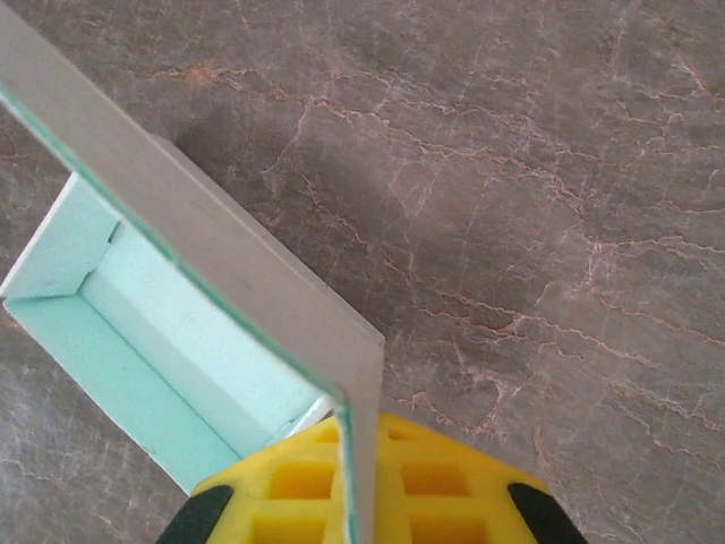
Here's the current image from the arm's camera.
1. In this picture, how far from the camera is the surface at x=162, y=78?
229 mm
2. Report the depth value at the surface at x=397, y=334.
208 mm
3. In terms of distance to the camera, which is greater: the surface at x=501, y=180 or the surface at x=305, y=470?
the surface at x=501, y=180
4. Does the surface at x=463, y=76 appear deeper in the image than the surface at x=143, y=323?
no
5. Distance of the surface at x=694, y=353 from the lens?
181 mm
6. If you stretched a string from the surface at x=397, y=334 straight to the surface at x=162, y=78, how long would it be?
179 mm
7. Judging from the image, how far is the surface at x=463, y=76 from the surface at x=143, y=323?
201 mm
